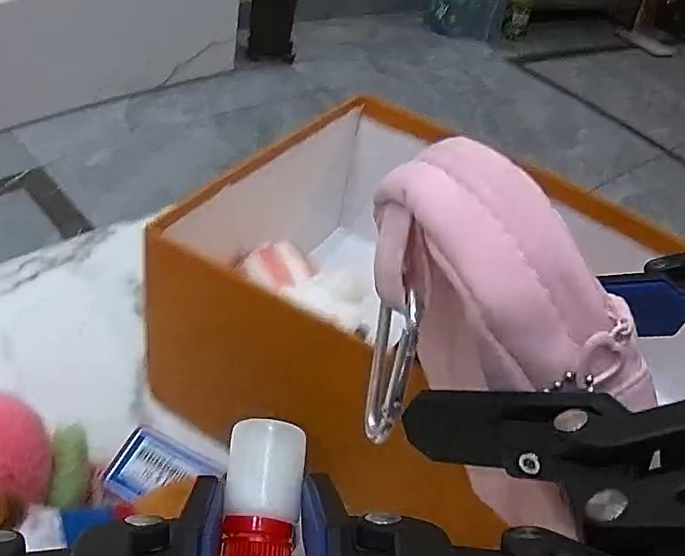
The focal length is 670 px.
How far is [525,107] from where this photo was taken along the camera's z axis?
6.146ft

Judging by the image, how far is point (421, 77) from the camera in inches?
74.92

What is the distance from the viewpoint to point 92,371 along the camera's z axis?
36.9 centimetres

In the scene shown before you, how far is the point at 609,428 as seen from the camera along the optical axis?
117 mm

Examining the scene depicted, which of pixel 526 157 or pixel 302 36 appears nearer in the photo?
pixel 526 157

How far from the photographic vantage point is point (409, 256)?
0.161m

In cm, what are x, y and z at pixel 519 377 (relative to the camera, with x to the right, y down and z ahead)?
(3.9, 2.1, 14.3)

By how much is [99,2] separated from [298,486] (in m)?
1.445

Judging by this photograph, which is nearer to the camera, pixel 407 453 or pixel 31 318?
pixel 407 453

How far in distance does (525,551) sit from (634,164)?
1.871 metres

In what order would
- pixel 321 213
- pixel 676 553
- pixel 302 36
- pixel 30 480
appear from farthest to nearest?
pixel 302 36 → pixel 321 213 → pixel 30 480 → pixel 676 553

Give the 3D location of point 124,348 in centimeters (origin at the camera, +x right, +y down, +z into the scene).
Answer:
(-13.1, 4.2, 38.7)

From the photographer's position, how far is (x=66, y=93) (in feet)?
4.579

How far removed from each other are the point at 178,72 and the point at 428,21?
107.9cm

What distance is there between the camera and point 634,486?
10.2 centimetres

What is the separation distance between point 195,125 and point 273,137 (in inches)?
6.98

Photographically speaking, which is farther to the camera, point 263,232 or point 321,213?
point 321,213

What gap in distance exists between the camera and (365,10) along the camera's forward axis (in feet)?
7.448

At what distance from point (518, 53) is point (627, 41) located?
976mm

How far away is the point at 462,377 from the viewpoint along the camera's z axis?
160mm

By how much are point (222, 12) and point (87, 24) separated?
0.368 m

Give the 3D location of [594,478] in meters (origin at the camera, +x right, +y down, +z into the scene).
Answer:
(0.047, 0.036, 0.114)

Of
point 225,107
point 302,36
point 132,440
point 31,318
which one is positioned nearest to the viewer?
point 132,440
